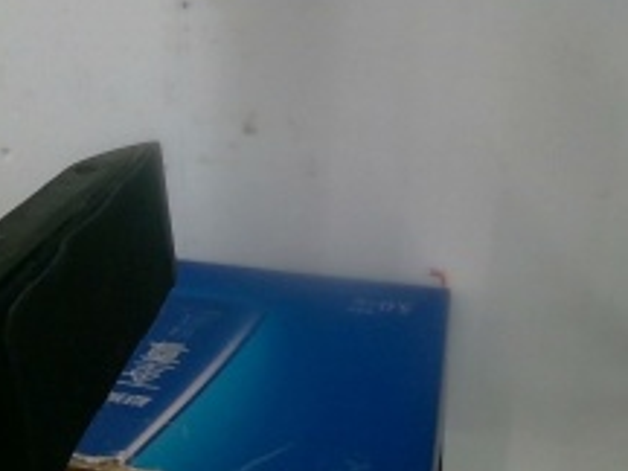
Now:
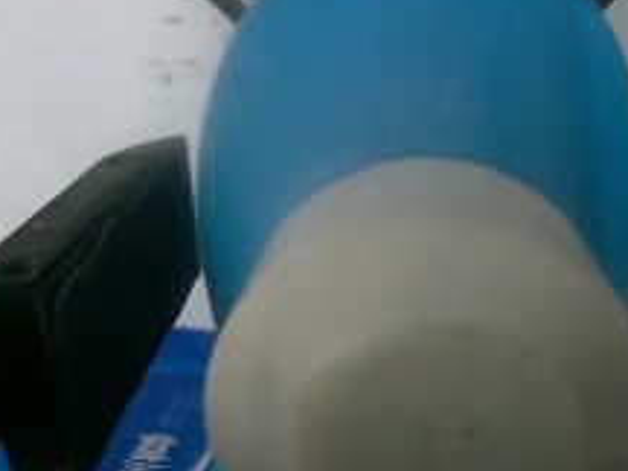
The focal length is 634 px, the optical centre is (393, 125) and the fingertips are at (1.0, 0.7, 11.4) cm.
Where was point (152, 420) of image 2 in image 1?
[163, 331]
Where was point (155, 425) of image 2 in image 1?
[166, 335]
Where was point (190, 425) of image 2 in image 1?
[200, 336]
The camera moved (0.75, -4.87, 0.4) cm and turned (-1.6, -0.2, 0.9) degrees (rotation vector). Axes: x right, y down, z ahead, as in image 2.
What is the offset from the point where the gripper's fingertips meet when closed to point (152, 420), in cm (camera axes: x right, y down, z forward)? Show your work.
In image 1: (163, 331)
Lens distortion: small
Corrected for the turn = (163, 331) rotated by (1.6, 0.2, -0.9) degrees = (171, 315)
Disparity in y = 315 - 420 = -105 px
Pixels from centre = 315 - 125 = 190 px
Depth = (focal length * move down - pixels from centre * move ahead) / disparity = (634 * (-4.87) - 190 * 0.4) / (-105) = (-3087.58 - 76) / (-105) = -3163.58 / (-105) = 30.1 cm
Right of the camera: about -11.6 cm
Down from the camera: about 14.2 cm
Offset = (right, down, depth) - fingertips = (-11.6, 14.2, 30.1) - (1.0, 0.7, 11.4) = (-12.6, 13.5, 18.7) cm
Is that point where the fingertips would close? no
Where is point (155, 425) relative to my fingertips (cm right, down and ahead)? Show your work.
In image 1: (166, 335)
Lens distortion: small
Corrected for the turn = (166, 335) rotated by (1.6, 0.2, -0.9) degrees = (174, 319)
Disparity in y = 319 - 425 = -106 px
Pixels from centre = 319 - 125 = 194 px
Depth = (focal length * move down - pixels from centre * move ahead) / disparity = (634 * (-4.87) - 194 * 0.4) / (-106) = (-3087.58 - 77.6) / (-106) = -3165.18 / (-106) = 29.9 cm
Right of the camera: about -11.3 cm
Down from the camera: about 14.3 cm
Offset = (right, down, depth) - fingertips = (-11.3, 14.3, 29.9) - (1.0, 0.7, 11.4) = (-12.3, 13.6, 18.5) cm
Is that point where the fingertips would close? no
